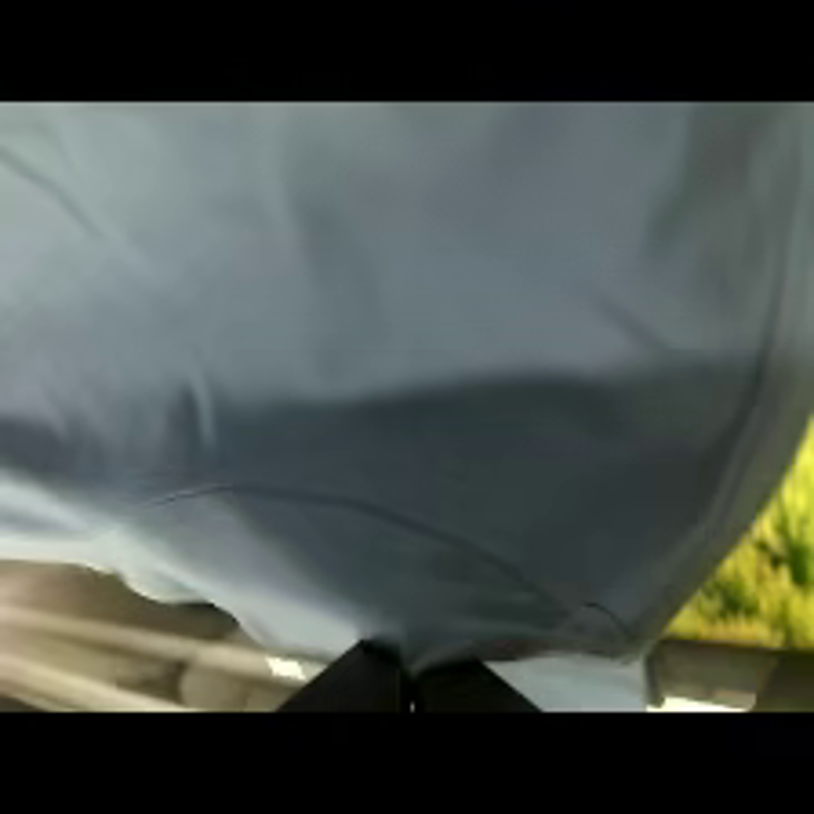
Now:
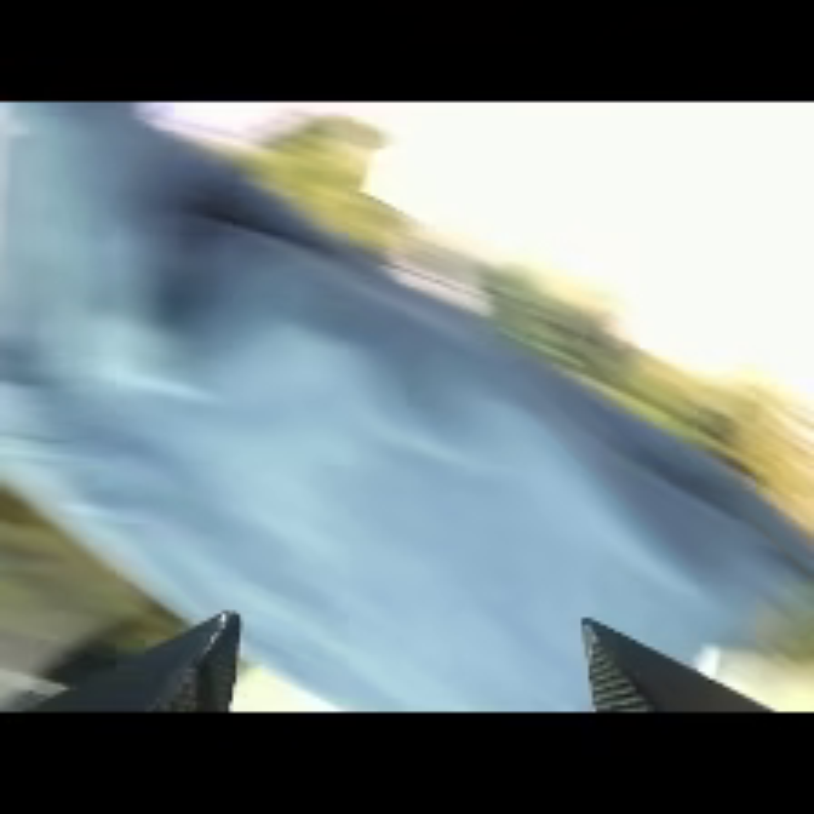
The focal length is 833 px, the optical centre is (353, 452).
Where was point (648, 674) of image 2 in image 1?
on the gripper
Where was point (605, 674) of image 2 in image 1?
on the gripper
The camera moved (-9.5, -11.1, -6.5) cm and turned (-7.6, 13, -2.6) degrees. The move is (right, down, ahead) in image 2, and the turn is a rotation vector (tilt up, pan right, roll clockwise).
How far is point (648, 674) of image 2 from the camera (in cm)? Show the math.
Match in image 1: it moves with the camera, so can't triangulate
Depth ≈ 15.6 cm
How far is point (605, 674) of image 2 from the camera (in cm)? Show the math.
Match in image 1: it moves with the camera, so can't triangulate
Depth ≈ 17.5 cm
